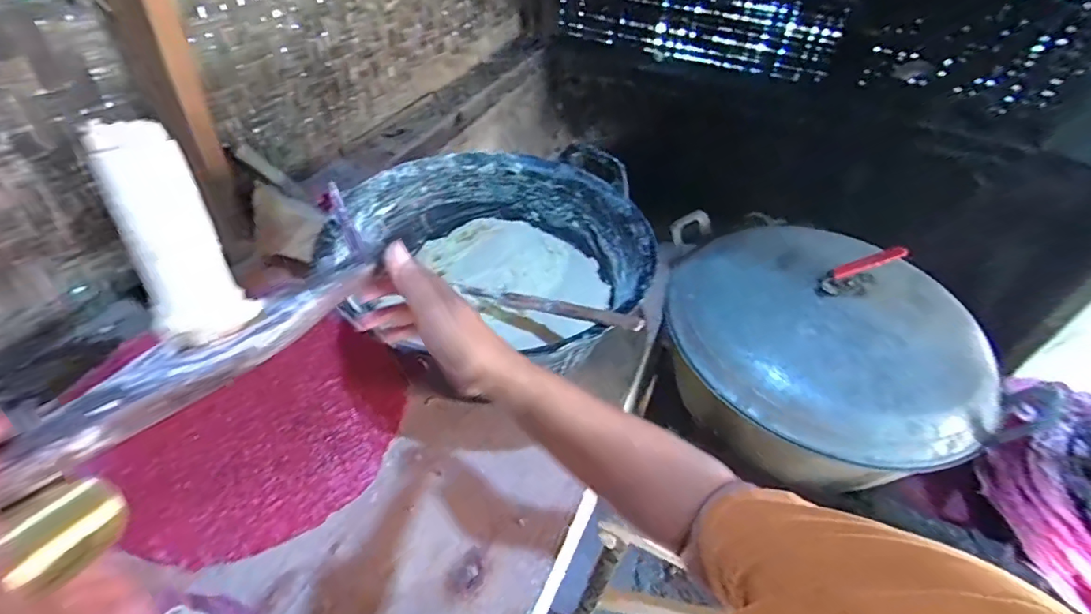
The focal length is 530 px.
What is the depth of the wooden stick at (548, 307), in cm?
62.1
